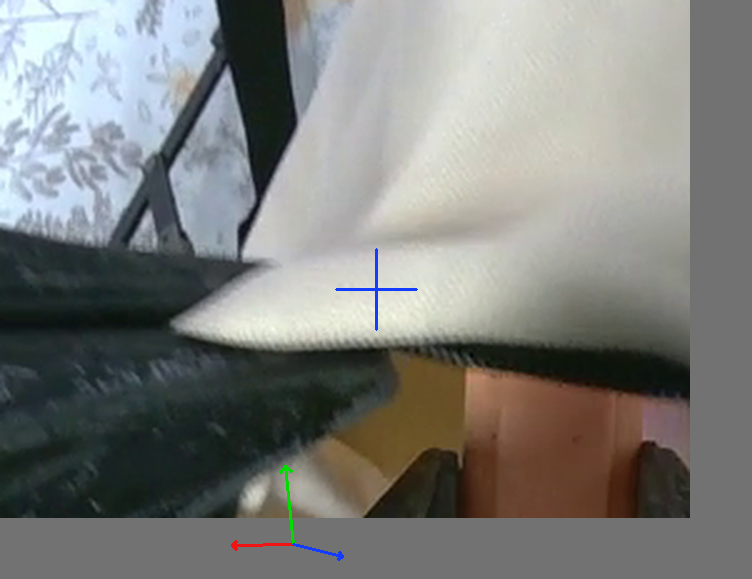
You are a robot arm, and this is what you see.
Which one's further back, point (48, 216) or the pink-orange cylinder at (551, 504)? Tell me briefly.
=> Point (48, 216) is more distant.
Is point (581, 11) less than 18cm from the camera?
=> Yes
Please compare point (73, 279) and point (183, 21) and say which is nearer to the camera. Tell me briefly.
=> That's point (73, 279).
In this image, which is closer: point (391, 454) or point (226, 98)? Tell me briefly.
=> It's point (391, 454).
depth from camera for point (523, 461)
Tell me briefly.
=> The camera is 12.9cm from point (523, 461).
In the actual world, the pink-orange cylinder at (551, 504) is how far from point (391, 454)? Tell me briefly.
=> 5.8cm
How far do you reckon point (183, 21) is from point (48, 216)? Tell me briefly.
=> About 10.8cm apart.
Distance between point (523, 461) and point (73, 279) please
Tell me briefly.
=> That's roughly 5.6cm.
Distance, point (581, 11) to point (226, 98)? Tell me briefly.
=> Roughly 28.8cm.
